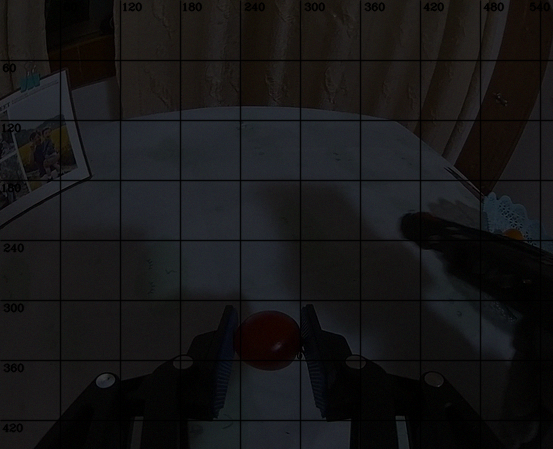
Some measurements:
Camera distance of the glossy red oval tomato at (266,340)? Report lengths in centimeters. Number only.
9.6
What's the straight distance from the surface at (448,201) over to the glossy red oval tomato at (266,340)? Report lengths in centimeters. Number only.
34.7
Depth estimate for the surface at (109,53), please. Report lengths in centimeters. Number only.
42.3
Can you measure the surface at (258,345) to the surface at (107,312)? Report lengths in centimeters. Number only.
12.4
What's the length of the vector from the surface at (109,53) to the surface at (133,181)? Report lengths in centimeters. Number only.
45.9
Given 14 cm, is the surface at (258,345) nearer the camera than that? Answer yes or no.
yes
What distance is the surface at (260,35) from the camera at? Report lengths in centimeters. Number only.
48.6
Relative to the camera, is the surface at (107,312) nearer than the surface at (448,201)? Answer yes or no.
yes
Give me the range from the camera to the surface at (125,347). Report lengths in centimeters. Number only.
13.4
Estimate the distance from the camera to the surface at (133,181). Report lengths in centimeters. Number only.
25.4
